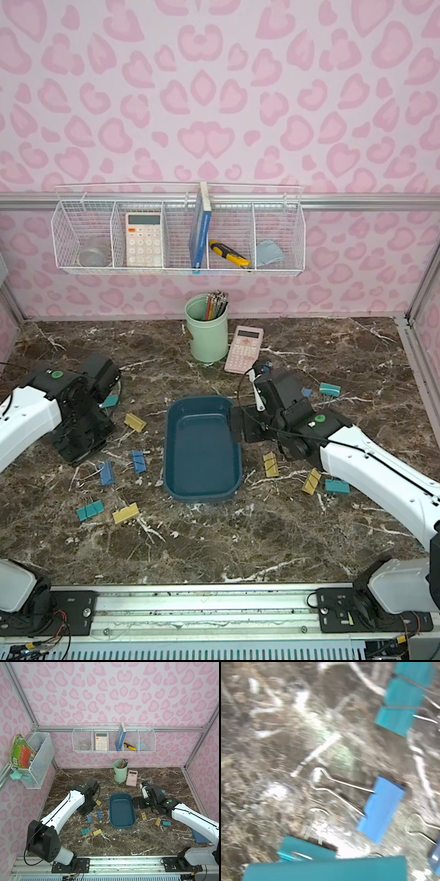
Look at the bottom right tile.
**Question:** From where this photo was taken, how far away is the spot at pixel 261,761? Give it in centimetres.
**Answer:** Approximately 22.1 cm

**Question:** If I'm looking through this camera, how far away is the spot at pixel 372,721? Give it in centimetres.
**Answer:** Approximately 19.5 cm

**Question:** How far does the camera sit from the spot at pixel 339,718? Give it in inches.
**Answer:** Approximately 7.9 in

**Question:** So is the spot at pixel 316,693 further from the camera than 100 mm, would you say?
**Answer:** Yes

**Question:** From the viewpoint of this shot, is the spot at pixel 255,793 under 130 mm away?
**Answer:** No

